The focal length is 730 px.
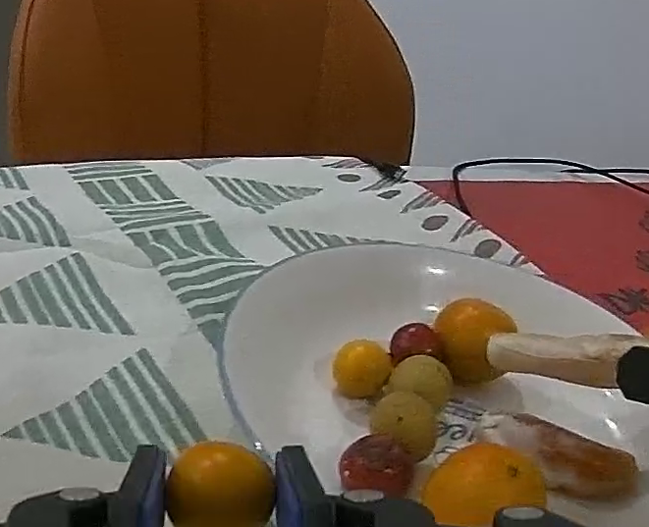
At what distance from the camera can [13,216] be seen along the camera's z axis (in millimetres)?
375

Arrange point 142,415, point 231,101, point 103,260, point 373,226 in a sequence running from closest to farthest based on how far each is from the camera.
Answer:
point 142,415, point 103,260, point 373,226, point 231,101

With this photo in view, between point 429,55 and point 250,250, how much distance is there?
0.940m

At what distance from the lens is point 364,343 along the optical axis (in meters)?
0.291

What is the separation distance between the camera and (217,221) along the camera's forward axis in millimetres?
411

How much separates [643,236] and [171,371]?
1.481ft

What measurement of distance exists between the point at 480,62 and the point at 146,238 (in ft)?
2.916

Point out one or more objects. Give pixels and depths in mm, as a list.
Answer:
- small orange fruit (219, 492): 125 mm
- pale peeled segment (561, 354): 250 mm
- orange chair (212, 48): 760 mm
- white plate (291, 323): 295 mm

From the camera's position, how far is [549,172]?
684 mm

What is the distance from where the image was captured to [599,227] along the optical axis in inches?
22.71

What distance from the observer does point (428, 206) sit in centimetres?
47.6

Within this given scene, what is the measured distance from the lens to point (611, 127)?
3.075 feet

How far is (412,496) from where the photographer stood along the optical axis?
0.778ft

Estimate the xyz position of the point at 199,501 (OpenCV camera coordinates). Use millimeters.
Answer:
(-22, 43, 124)

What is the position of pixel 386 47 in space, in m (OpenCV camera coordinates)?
(0.075, -0.248, 0.817)

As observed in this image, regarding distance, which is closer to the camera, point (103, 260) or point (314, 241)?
point (103, 260)

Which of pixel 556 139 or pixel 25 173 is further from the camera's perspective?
pixel 556 139

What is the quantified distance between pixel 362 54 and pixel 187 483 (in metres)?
0.743
